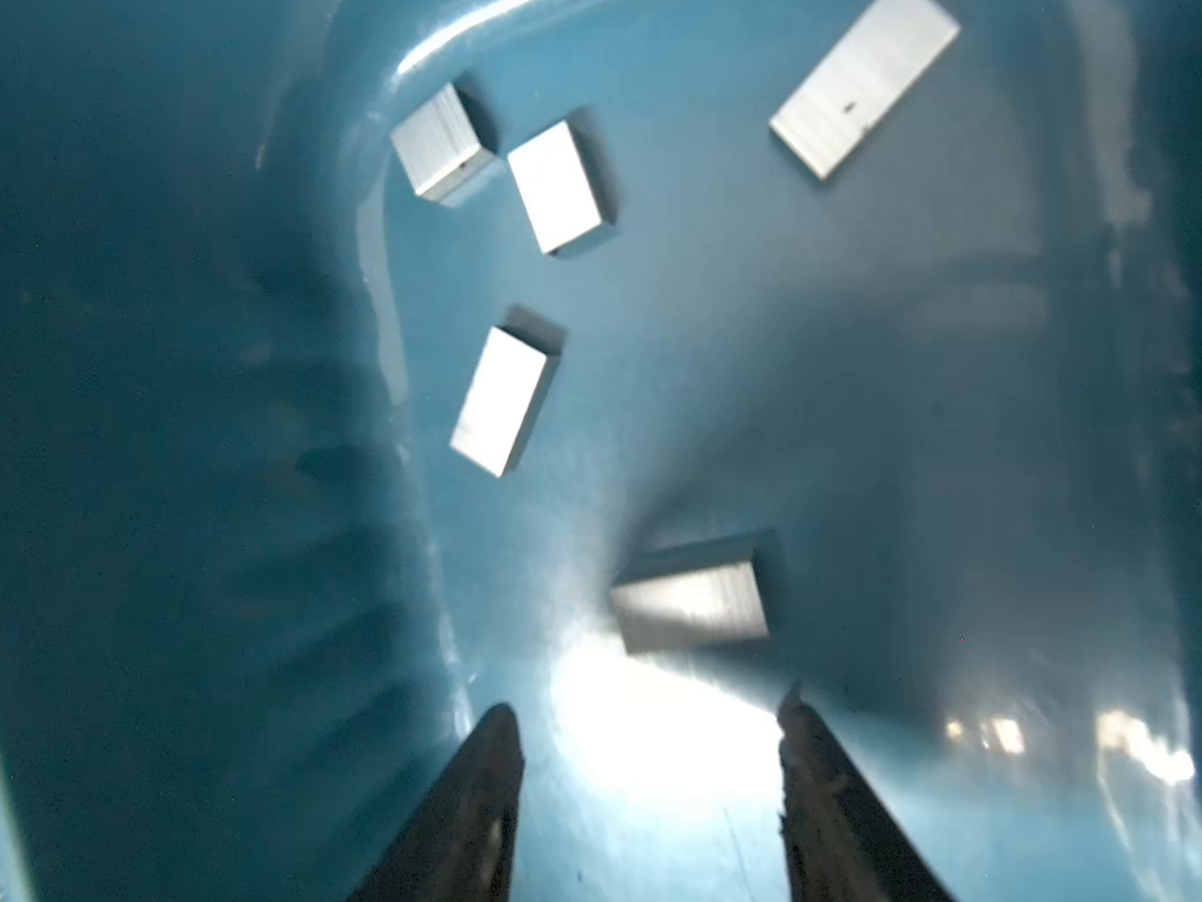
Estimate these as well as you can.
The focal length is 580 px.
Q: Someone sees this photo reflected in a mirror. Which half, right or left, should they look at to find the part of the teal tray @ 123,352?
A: Right.
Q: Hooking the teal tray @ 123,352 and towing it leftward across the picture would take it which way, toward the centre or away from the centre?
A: Away from the centre.
